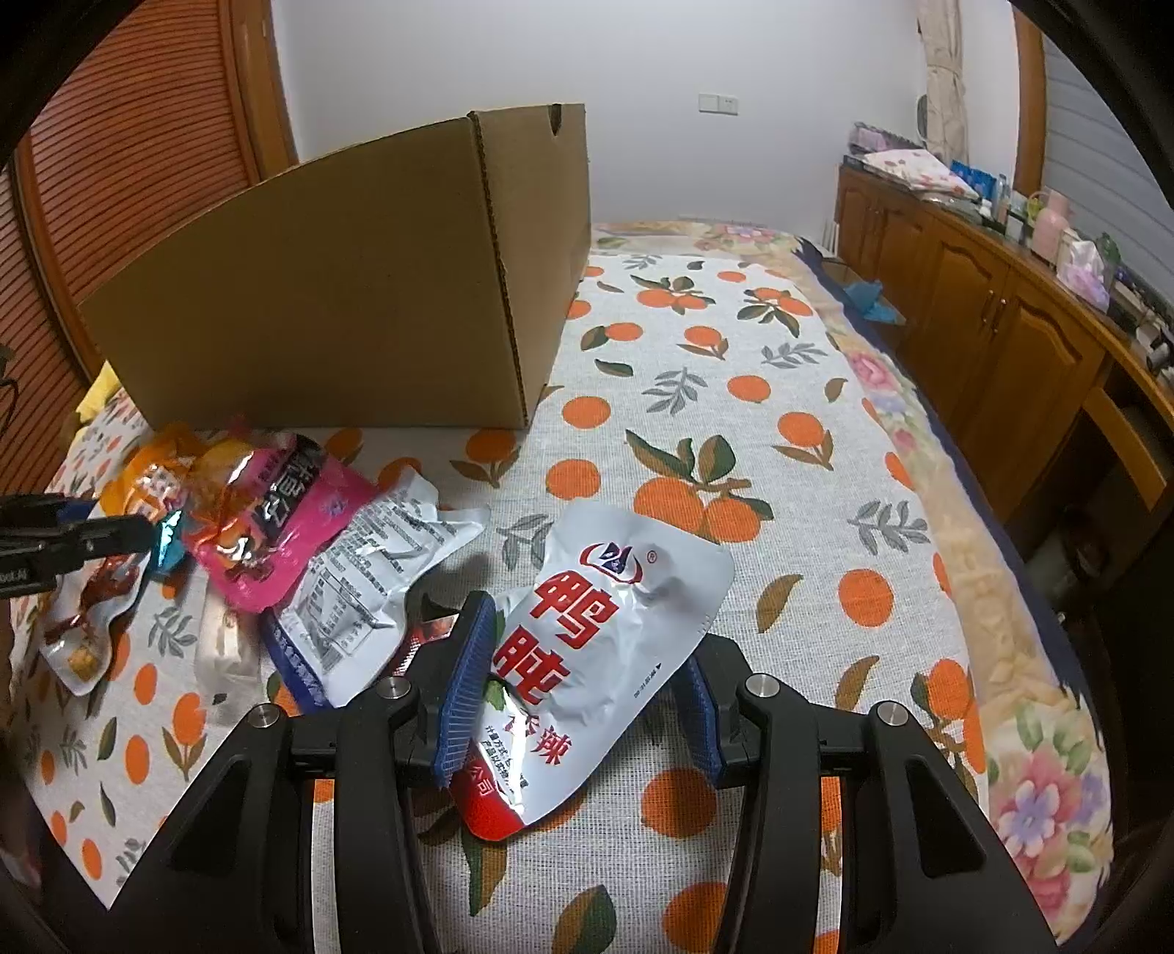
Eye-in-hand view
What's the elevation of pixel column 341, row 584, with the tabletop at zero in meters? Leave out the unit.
0.018
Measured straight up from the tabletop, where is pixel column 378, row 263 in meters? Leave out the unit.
0.079
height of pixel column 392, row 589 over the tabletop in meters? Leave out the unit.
0.017
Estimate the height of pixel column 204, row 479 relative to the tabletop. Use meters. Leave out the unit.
0.035
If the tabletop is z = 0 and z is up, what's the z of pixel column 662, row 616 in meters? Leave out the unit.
0.033
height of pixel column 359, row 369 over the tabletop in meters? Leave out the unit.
0.036
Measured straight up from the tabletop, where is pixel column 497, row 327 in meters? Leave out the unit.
0.049
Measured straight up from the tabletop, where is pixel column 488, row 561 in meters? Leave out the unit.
0.000
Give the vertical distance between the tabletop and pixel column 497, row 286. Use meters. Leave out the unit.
0.064
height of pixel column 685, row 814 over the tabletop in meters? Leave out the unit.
0.000
